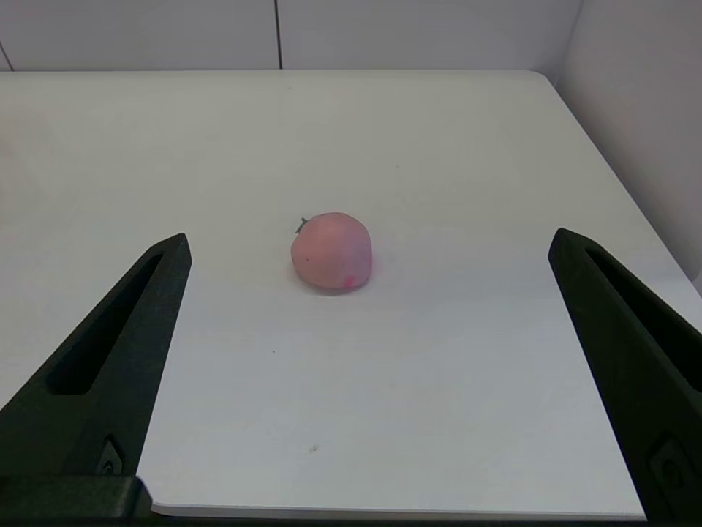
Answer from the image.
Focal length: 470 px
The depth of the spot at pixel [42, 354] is 299 mm.
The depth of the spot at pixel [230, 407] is 277 mm.
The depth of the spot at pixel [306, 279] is 343 mm.
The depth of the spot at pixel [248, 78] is 634 mm.
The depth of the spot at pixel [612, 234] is 401 mm.
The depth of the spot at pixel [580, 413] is 280 mm.
